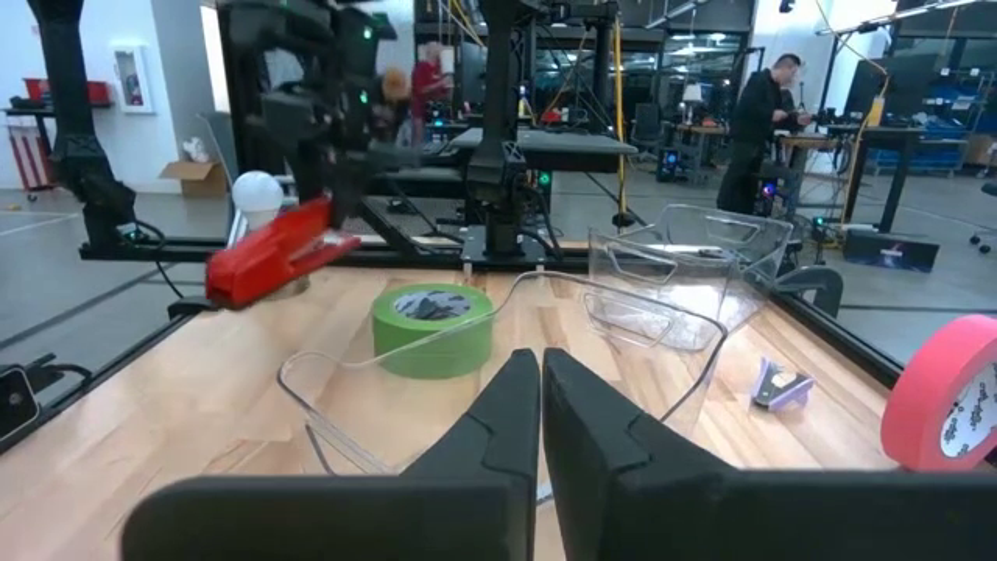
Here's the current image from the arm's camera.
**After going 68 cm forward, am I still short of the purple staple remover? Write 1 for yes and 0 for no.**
0

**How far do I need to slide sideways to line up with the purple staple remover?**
It's 23.2 cm right.

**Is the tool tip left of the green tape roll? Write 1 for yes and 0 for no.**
0

